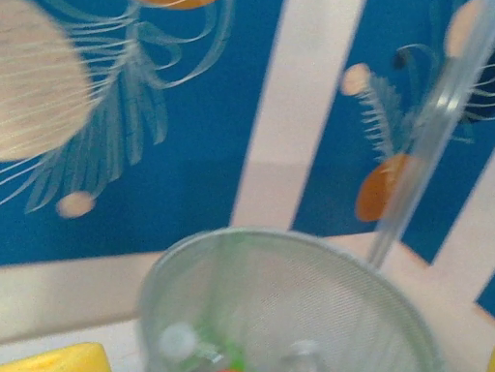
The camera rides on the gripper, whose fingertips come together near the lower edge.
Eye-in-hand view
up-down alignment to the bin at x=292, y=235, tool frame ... down by 5 in
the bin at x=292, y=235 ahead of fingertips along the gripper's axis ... 12 in
